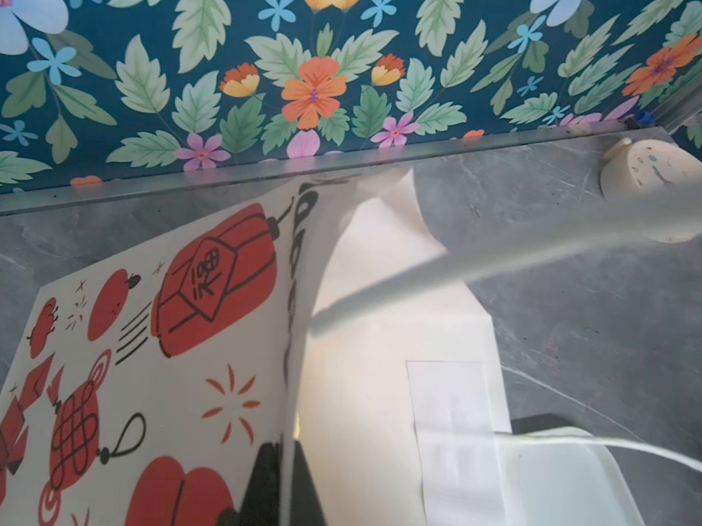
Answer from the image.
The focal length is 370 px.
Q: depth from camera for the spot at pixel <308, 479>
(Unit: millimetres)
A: 72 mm
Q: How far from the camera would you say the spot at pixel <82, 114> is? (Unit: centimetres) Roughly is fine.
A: 29 cm
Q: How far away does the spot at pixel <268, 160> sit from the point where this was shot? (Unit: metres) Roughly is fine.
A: 0.44 m
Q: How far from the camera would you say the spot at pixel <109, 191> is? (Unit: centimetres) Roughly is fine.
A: 35 cm
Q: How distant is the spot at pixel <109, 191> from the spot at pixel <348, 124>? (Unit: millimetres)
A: 277 mm
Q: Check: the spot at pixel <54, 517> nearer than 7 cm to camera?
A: No
